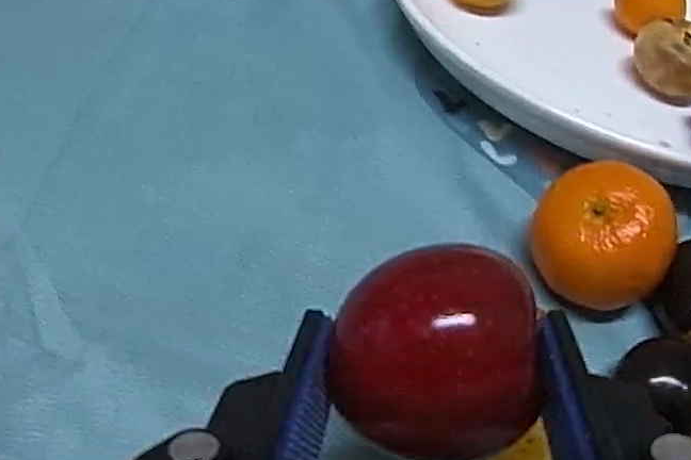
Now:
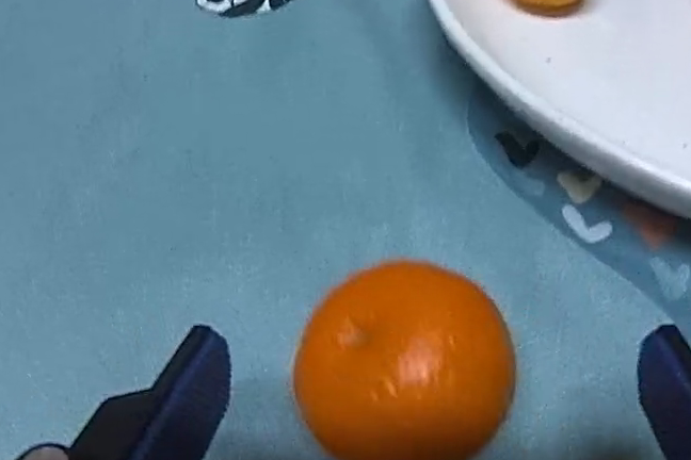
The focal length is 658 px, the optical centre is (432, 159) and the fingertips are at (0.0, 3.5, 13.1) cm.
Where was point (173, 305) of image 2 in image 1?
[188, 183]
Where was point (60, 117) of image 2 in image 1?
[87, 50]
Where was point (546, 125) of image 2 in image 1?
[477, 83]
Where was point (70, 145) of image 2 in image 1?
[98, 70]
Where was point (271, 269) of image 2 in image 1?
[264, 163]
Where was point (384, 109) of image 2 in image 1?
[352, 66]
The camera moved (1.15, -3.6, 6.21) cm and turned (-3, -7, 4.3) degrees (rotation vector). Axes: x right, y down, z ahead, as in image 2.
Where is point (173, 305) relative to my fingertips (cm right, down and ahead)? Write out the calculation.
In image 1: (188, 183)
Lens distortion: noticeable, but triangulation still works here
Without the rotation = (188, 183) rotated by (3, 7, -4.3) degrees = (277, 163)
Disparity in y = 163 − 305 = -142 px
Pixels from centre = 163 − 159 = 4 px
Depth = (focal length × move down − pixels from centre × move ahead) ÷ disparity = (658 × (-3.6) − 4 × 6.21) ÷ (-142) = (-2368.8 − 24.84) ÷ (-142) = -2393.64 ÷ (-142) = 16.9 cm
Right of the camera ≈ -7.1 cm
Down from the camera ≈ 4.0 cm
Offset = (right, down, depth) − fingertips = (-7.1, 4.0, 16.9) − (0.0, 3.5, 13.1) = (-7.1, 0.5, 3.8) cm
Between the fingers? no
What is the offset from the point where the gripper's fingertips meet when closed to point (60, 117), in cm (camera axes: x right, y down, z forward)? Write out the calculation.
In image 1: (87, 50)
Lens distortion: noticeable, but triangulation still works here
Without the rotation = (87, 50) rotated by (3, 7, -4.3) degrees = (173, 43)
Disparity in x = 173 − 60 = 113 px
Pixels from centre = 173 − 432 = -259 px
Depth = (focal length × move right − pixels from centre × move ahead) ÷ disparity = (658 × 1.15 − (-259) × 6.21) ÷ 113 = (756.7 − (-1608.39)) ÷ 113 = 2365.09 ÷ 113 = 20.9 cm
Right of the camera ≈ -13.3 cm
Down from the camera ≈ -1.5 cm
Offset = (right, down, depth) − fingertips = (-13.3, -1.5, 20.9) − (0.0, 3.5, 13.1) = (-13.3, -5.0, 7.8) cm
Between the fingers? no
